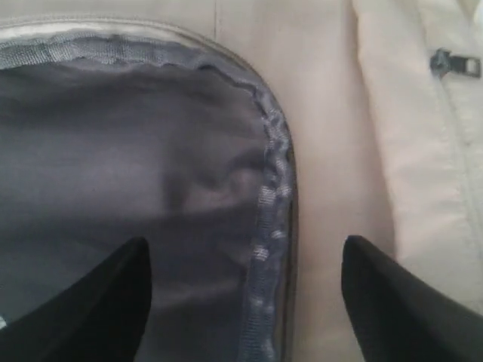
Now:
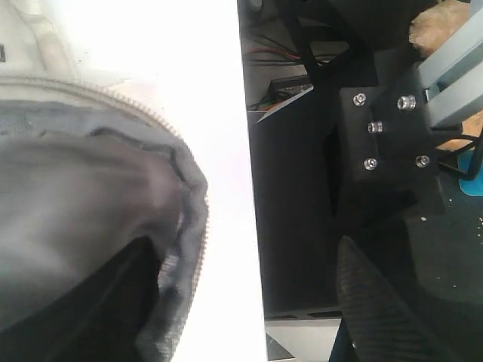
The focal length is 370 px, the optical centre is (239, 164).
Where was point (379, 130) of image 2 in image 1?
out of view
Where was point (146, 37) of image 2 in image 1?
out of view
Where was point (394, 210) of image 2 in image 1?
out of view
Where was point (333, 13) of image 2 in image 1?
out of view
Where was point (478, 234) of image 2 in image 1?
out of view
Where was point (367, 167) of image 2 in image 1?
out of view
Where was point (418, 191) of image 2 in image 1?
out of view
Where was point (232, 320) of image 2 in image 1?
out of view
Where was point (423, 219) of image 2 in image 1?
out of view
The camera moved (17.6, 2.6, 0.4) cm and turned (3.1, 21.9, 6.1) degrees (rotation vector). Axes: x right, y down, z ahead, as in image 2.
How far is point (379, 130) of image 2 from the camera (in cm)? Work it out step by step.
In image 1: out of view, so can't triangulate
Depth ~ 25.6 cm
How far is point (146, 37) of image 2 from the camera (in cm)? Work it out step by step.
In image 1: out of view, so can't triangulate
Depth ~ 29.6 cm
